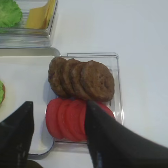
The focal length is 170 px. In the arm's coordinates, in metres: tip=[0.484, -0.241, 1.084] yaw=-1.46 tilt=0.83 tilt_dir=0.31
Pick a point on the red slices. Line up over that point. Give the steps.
Red slices: at (69, 119)
Where the gripper would land: (85, 147)
Error right in the picture: about -0.023 m
Error up in the picture: about 0.047 m
Picture right, in the arm's axes = (cos(yaw), sin(yaw)) = (cos(-1.46), sin(-1.46)) = (0.111, -0.994)
Picture up, in the arm's axes = (-sin(yaw), cos(yaw)) = (0.994, 0.111)
Move = error right * picture right + error up * picture up = -0.023 * (0.111, -0.994) + 0.047 * (0.994, 0.111) = (0.044, 0.028) m
New position = tip + move = (0.484, -0.241) + (0.044, 0.028) = (0.528, -0.213) m
Distance to move = sqrt(0.044^2 + 0.028^2) = 0.052 m
Already lined up (within 0.02 m)? 0.052 >= 0.02, so no
